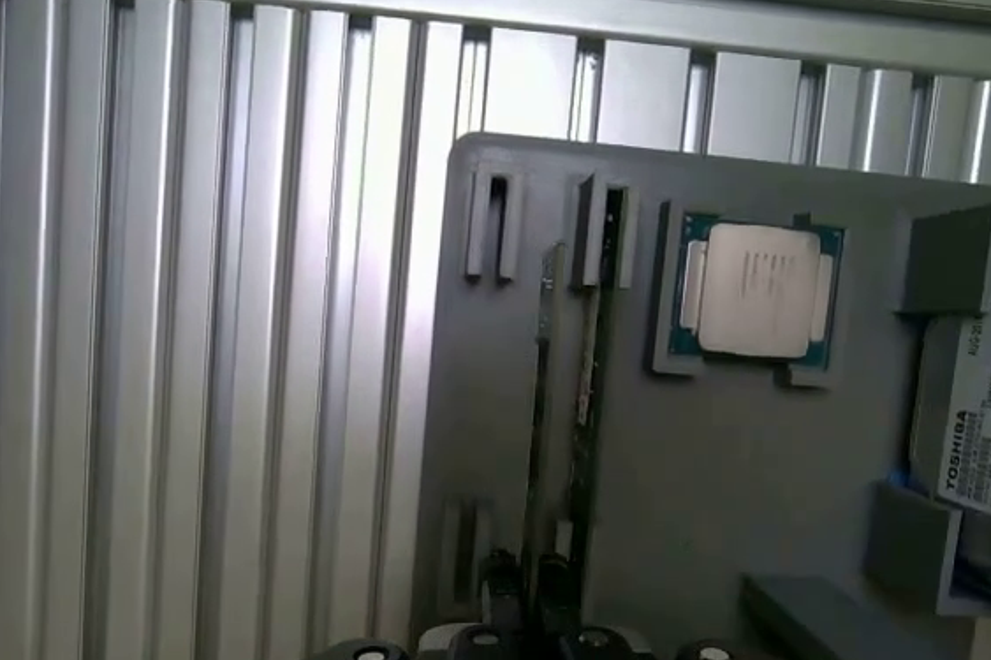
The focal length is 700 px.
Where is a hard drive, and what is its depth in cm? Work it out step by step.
Position in the image: (988, 412)
Edge pixels: (969, 317), (969, 509)
Size in pixels = 509 − 317 = 192 px
Physical size ≈ 5.8 cm
Distance from the camera = focal length × physical size ÷ size in pixels = 700 × 5.8 ÷ 192 = 21.1 cm
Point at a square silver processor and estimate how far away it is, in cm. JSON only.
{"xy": [759, 291], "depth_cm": 22.1}
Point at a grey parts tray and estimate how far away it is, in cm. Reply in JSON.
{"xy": [733, 477], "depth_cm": 23.8}
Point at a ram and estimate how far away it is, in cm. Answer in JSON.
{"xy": [583, 389], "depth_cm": 22.9}
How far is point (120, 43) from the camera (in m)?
0.234
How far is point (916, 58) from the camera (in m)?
0.242
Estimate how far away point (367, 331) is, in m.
0.241
